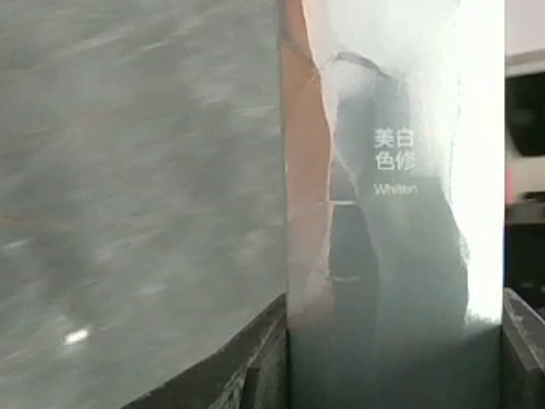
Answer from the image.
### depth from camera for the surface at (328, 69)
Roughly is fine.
Approximately 0.11 m.

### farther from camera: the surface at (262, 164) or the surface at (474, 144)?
The surface at (262, 164).

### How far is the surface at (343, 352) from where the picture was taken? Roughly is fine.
Approximately 0.11 m.

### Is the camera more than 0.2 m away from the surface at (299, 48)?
No.

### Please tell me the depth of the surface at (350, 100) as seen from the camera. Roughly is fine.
Approximately 0.11 m.

